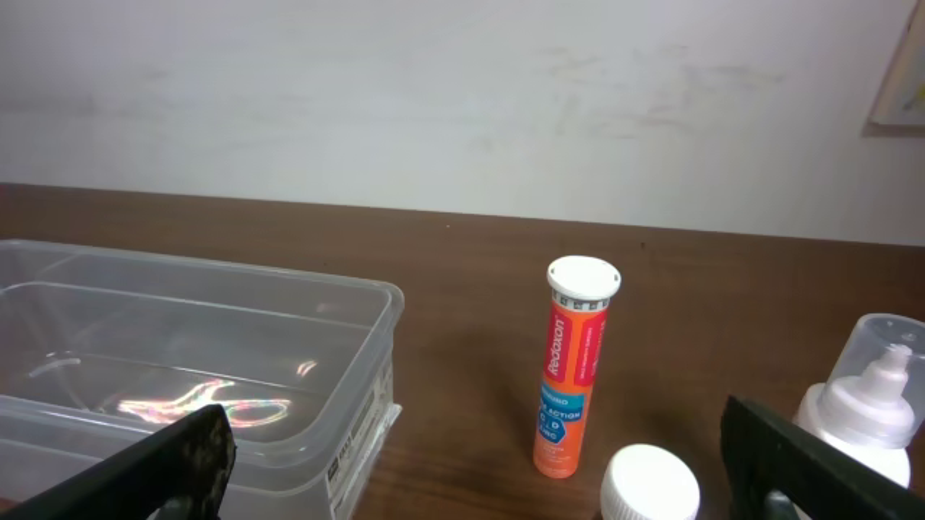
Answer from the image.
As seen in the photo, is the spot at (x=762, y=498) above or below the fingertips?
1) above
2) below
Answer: 2
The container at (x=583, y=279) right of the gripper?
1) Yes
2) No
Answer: 1
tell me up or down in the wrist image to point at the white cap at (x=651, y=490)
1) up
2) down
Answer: 2
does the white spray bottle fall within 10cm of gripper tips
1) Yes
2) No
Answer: 2
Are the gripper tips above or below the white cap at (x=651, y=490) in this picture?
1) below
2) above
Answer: 2
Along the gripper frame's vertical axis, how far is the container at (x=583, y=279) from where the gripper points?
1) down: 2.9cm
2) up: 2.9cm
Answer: 1
